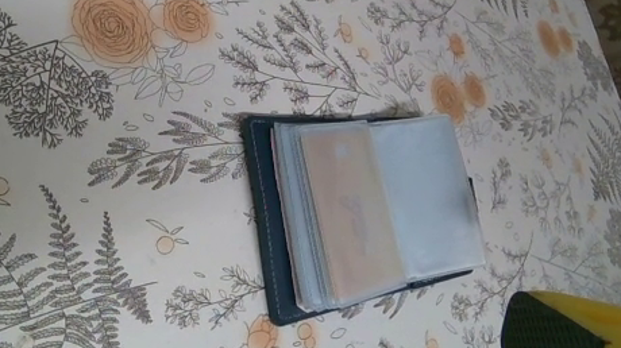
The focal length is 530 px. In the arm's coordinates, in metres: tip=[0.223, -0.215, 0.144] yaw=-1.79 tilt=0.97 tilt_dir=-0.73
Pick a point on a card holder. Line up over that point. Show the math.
Card holder: at (257, 126)
Going straight down, the gripper lands at: (41, 321)
Error right in the picture ≈ 0.096 m
Error up in the picture ≈ 0.094 m
Picture right, in the arm's axes = (cos(yaw), sin(yaw)) = (cos(-1.79), sin(-1.79)) = (-0.217, -0.976)
Picture up, in the arm's axes = (-sin(yaw), cos(yaw)) = (0.976, -0.217)
Move = error right × picture right + error up × picture up = 0.096 × (-0.217, -0.976) + 0.094 × (0.976, -0.217) = (0.071, -0.114) m
New position = tip + move = (0.223, -0.215) + (0.071, -0.114) = (0.294, -0.329) m
Length of the move = √(0.071² + (-0.114)²) = 0.134 m
Lined up before the move (within 0.02 m)? 0.134 ≥ 0.02, so no
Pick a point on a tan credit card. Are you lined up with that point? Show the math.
Tan credit card: at (350, 203)
Going straight down, the gripper lands at: (41, 321)
Error right in the picture ≈ 0.153 m
Error up in the picture ≈ 0.059 m
Picture right, in the arm's axes = (cos(yaw), sin(yaw)) = (cos(-1.79), sin(-1.79)) = (-0.217, -0.976)
Picture up, in the arm's axes = (-sin(yaw), cos(yaw)) = (0.976, -0.217)
Move = error right × picture right + error up × picture up = 0.153 × (-0.217, -0.976) + 0.059 × (0.976, -0.217) = (0.024, -0.162) m
New position = tip + move = (0.223, -0.215) + (0.024, -0.162) = (0.247, -0.377) m
Length of the move = √(0.024² + (-0.162)²) = 0.164 m
Lined up (within 0.02 m)? 0.164 ≥ 0.02, so no
